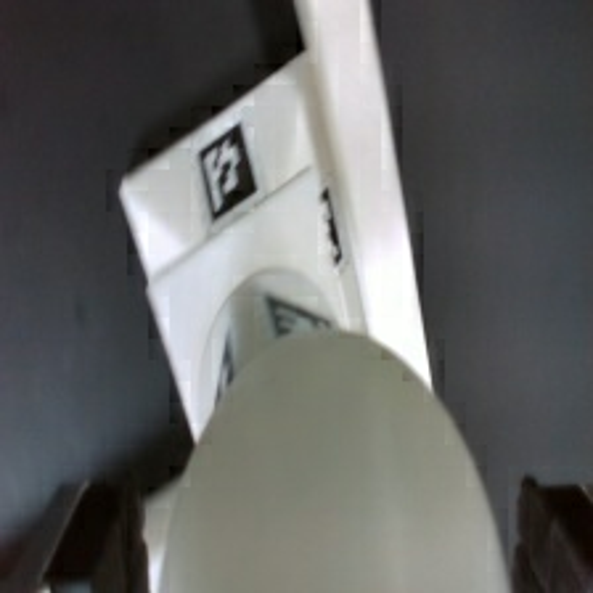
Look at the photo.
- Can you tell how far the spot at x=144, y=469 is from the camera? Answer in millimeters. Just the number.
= 206
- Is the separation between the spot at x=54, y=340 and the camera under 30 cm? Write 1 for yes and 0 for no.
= 1
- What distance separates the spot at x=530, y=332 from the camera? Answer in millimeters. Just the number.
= 229
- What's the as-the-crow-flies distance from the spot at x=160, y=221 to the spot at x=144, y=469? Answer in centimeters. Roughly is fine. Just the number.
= 8
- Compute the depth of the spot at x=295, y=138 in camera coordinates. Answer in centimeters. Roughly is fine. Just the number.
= 17
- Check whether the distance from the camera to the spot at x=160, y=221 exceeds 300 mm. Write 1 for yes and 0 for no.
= 0
